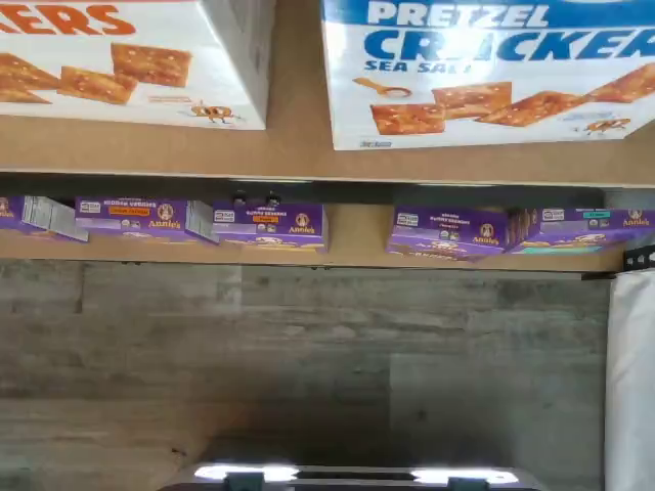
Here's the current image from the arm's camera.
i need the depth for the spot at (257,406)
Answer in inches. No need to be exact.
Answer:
Around 40in.
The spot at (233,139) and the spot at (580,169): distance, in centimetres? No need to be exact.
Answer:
Around 17cm.
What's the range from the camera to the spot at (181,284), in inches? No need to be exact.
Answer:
Around 40in.
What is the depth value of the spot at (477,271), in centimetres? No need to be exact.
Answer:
Around 101cm.
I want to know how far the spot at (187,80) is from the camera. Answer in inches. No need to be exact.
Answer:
Around 9in.
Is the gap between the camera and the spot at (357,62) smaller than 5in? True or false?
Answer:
False.
